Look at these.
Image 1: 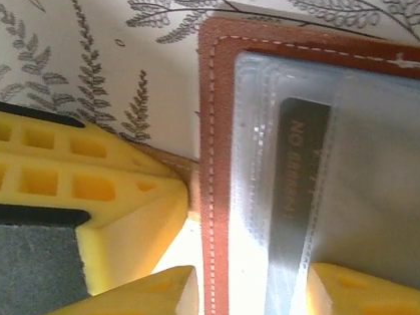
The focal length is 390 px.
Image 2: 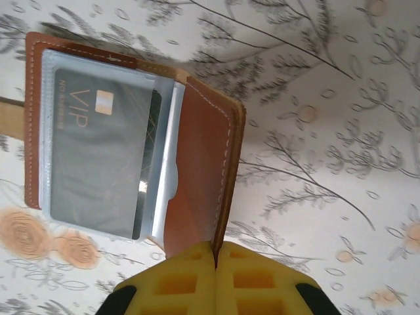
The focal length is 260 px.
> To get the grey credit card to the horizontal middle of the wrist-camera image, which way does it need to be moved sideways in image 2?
Right
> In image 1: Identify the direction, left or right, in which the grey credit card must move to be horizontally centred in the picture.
Left
